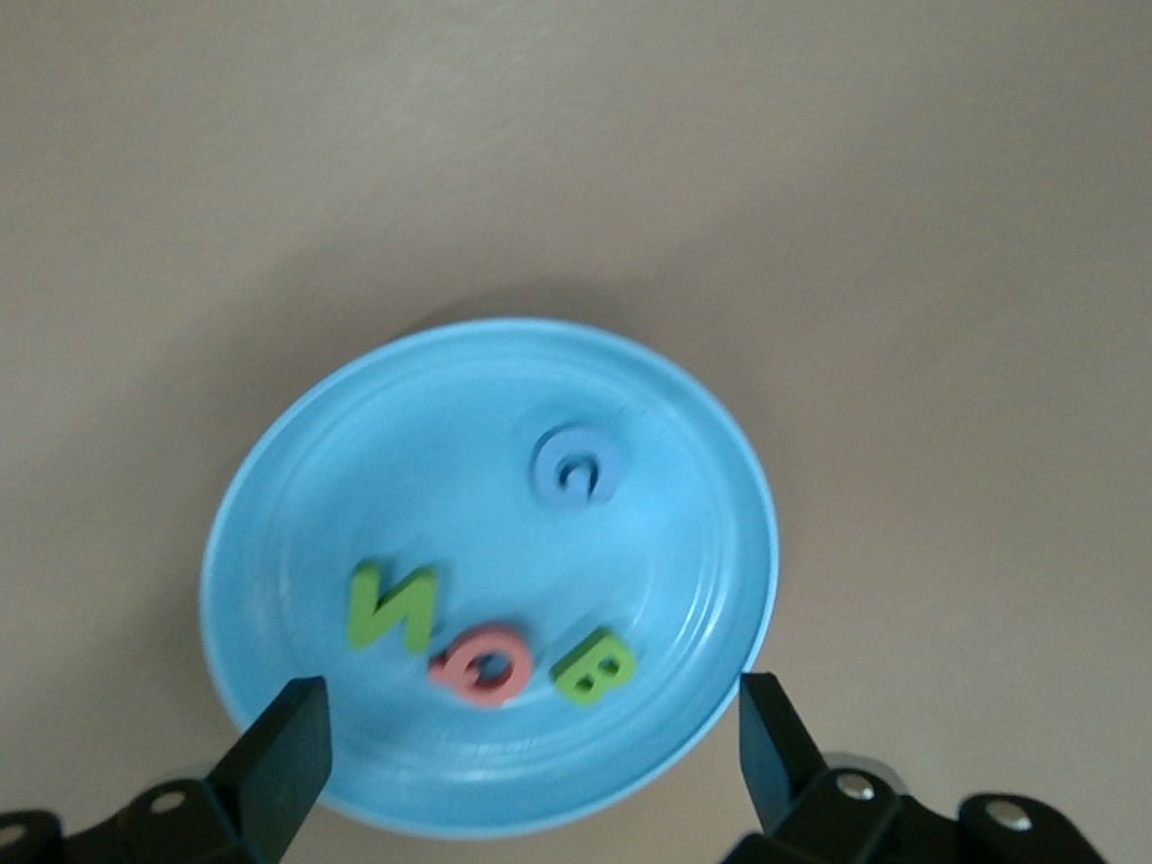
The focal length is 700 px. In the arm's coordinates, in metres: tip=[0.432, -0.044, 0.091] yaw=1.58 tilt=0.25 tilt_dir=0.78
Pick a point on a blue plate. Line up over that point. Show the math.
Blue plate: pixel (409, 463)
Going straight down, the gripper lands at: (501, 523)
Gap right in the picture ≈ -0.031 m
Gap up in the picture ≈ 0.026 m
Picture right, in the arm's axes = (cos(yaw), sin(yaw)) = (cos(1.58), sin(1.58)) = (-0.009, 1.000)
Picture up, in the arm's axes = (-sin(yaw), cos(yaw)) = (-1.000, -0.009)
Move = gap right · picture right + gap up · picture up = -0.031 · (-0.009, 1.000) + 0.026 · (-1.000, -0.009) = (-0.026, -0.031) m
Goal = tip + move = (0.432, -0.044) + (-0.026, -0.031) = (0.406, -0.075) m
Length of the move = √((-0.026)² + (-0.031)²) = 0.040 m
Lined up before the move (within 0.02 m)? 0.040 ≥ 0.02, so no
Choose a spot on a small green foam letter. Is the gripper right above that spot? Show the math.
Small green foam letter: pixel (409, 603)
Going straight down, the gripper lands at: (501, 523)
Gap right in the picture ≈ -0.034 m
Gap up in the picture ≈ -0.024 m
Picture right, in the arm's axes = (cos(yaw), sin(yaw)) = (cos(1.58), sin(1.58)) = (-0.009, 1.000)
Picture up, in the arm's axes = (-sin(yaw), cos(yaw)) = (-1.000, -0.009)
Move = gap right · picture right + gap up · picture up = -0.034 · (-0.009, 1.000) + (-0.024) · (-1.000, -0.009) = (0.024, -0.034) m
Goal = tip + move = (0.432, -0.044) + (0.024, -0.034) = (0.456, -0.078) m
Length of the move = √(0.024² + (-0.034)²) = 0.042 m
Lined up (within 0.02 m)? 0.042 ≥ 0.02, so no
